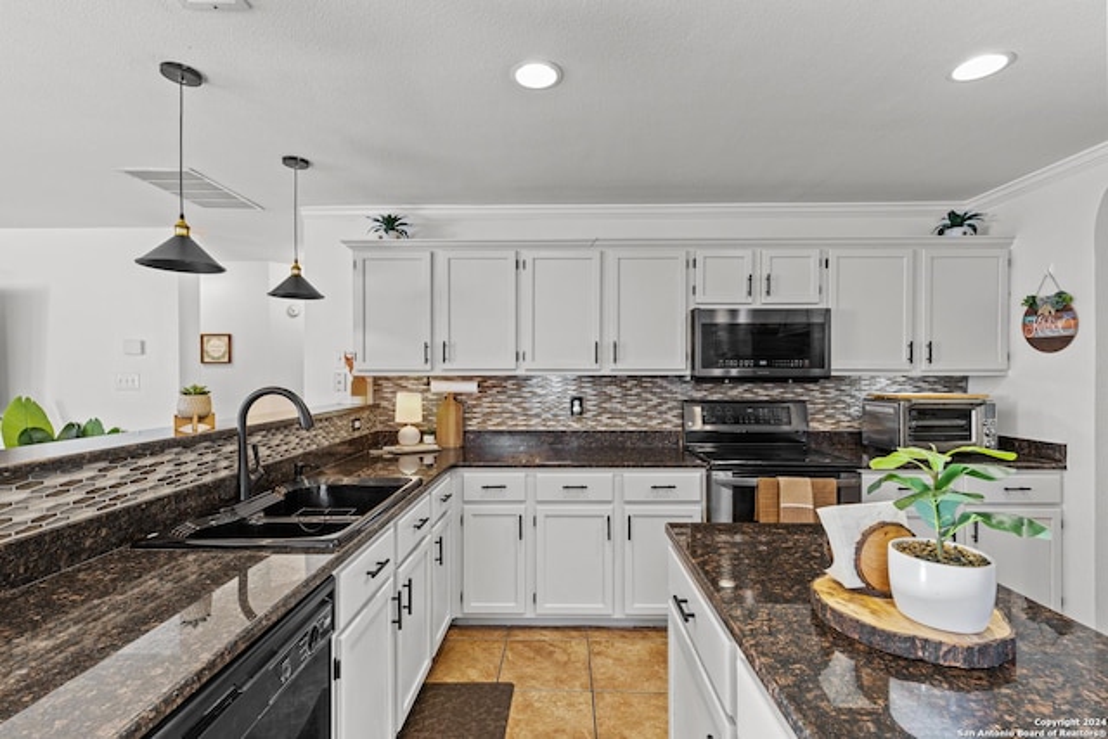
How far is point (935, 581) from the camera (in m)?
0.85
